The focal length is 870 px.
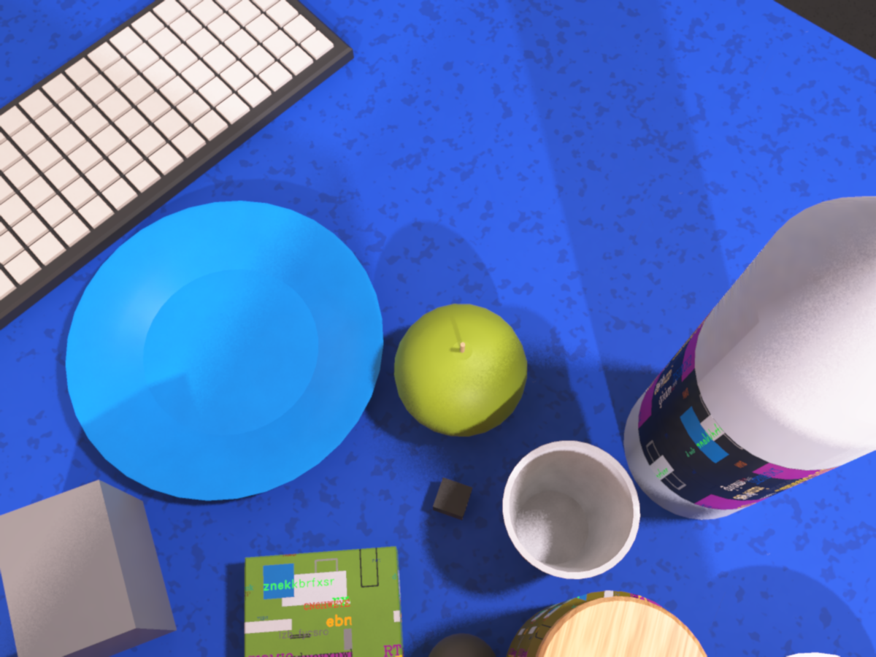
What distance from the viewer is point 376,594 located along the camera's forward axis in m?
0.472

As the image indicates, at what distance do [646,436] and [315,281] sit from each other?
0.742 feet

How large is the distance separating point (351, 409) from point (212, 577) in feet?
0.410

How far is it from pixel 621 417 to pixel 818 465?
0.182 m

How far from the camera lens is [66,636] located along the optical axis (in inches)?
16.65

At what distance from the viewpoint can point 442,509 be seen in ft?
1.640

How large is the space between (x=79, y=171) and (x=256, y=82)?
132 mm

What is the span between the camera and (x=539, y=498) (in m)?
0.513

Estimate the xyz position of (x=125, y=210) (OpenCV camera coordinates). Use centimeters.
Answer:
(-20.4, -7.7, 56.6)

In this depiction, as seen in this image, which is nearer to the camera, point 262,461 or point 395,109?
point 262,461

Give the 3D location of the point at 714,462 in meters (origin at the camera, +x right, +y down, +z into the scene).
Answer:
(0.129, 0.062, 0.404)

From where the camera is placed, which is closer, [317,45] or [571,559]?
[571,559]

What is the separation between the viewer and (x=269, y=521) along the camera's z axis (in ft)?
1.680

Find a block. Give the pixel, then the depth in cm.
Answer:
[452,498], 50.2 cm

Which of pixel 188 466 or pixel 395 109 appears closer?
pixel 188 466

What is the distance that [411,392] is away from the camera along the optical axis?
0.483 meters

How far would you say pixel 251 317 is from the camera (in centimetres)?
55.2

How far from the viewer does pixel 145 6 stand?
0.639 m
